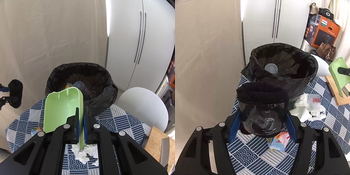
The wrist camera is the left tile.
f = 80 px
**Question:** Find the distance between the spot at pixel [14, 92] and the camera. Answer in a sentence.
**Answer:** The photo places the spot at pixel [14, 92] at a depth of 6.6 inches.

**Question:** What's the depth to the spot at pixel [114, 110]? Answer in a sentence.
**Answer:** The camera's distance to the spot at pixel [114, 110] comes out to 15.6 inches.

**Question:** What's the distance to the light green dustpan located at [62, 109] from the camera position? Answer in a sentence.
**Answer:** From where the picture was taken, the light green dustpan located at [62, 109] is about 5.6 inches away.

**Question:** Is the gap between the camera and the cabinet located at [140, 40] smaller than 20 inches? Yes or no?
**Answer:** No

**Question:** The white chair located at [142, 106] is how far from the cabinet located at [140, 40]? Answer in a sentence.
**Answer:** Measured in 3D, the distance from the cabinet located at [140, 40] to the white chair located at [142, 106] is 35.6 inches.

**Question:** Estimate how far from the lens the spot at pixel [103, 142] is. Answer in a sentence.
**Answer:** The spot at pixel [103, 142] has a depth from the camera of 2.2 inches.

**Question:** From the viewpoint of this shot, is the white chair located at [142, 106] under 30 inches away? Yes or no?
**Answer:** Yes

